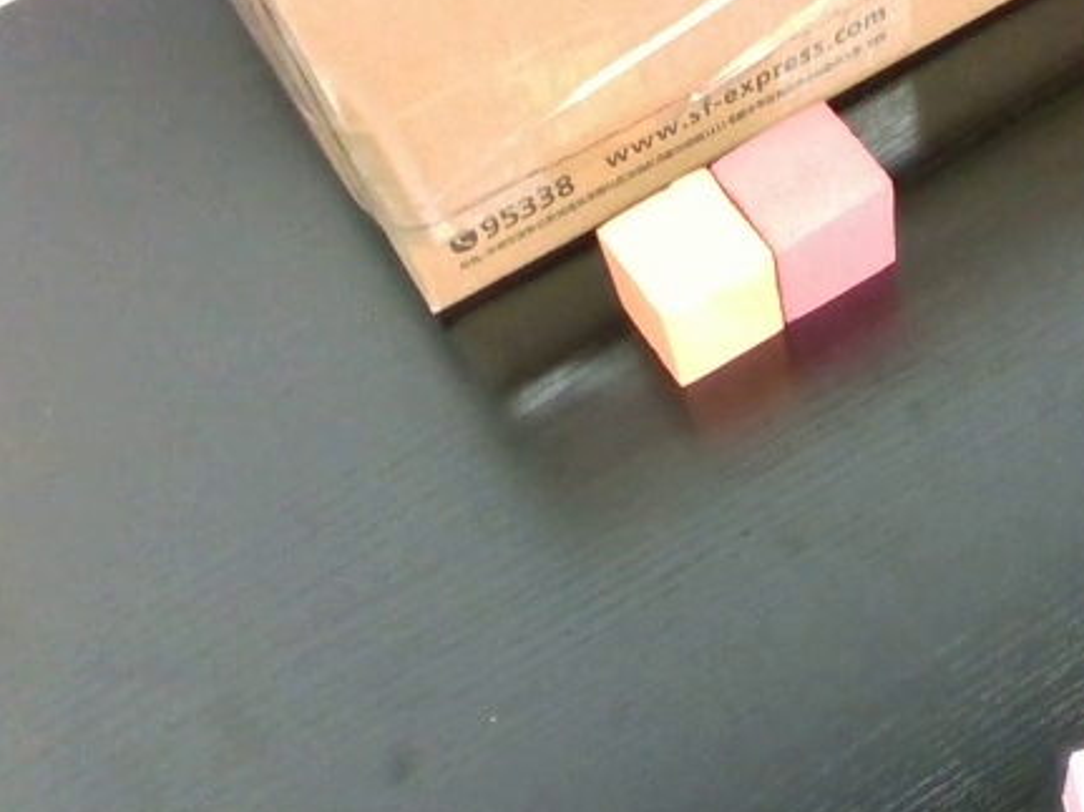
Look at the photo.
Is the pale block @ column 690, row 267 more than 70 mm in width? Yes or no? no
